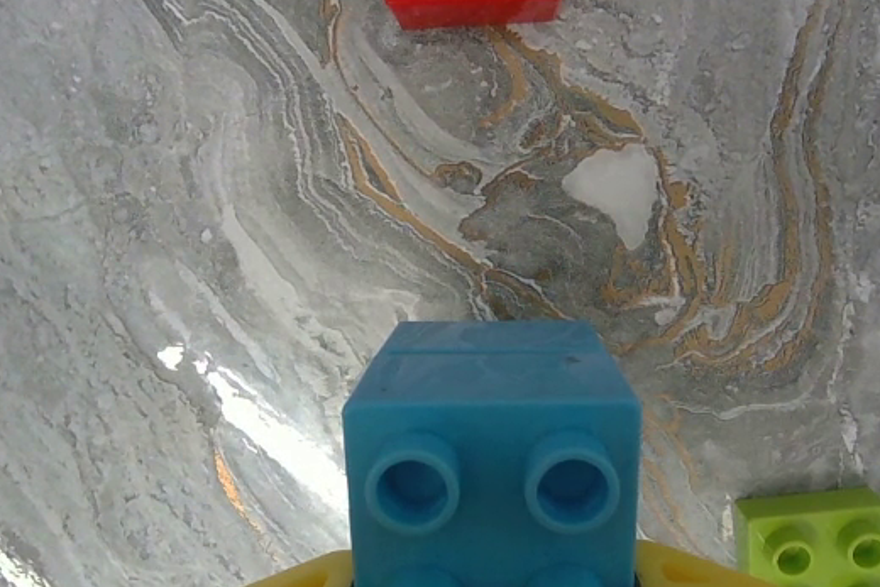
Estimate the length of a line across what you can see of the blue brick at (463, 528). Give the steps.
Real size ≈ 3.1 cm
Endpoints: (352, 528), (633, 528)
Size in pixels = 633 - 352 = 281 px
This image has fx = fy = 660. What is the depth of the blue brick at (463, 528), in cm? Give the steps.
Depth = focal length * real size / size in pixels = 660 * 3.1 / 281 = 7.3 cm
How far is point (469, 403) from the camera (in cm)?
7.0
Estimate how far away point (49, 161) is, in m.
0.14
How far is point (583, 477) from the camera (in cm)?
7.1
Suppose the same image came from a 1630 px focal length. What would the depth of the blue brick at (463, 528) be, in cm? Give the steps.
Depth = focal length * real size / size in pixels = 1630 * 3.1 / 281 = 18.0 cm
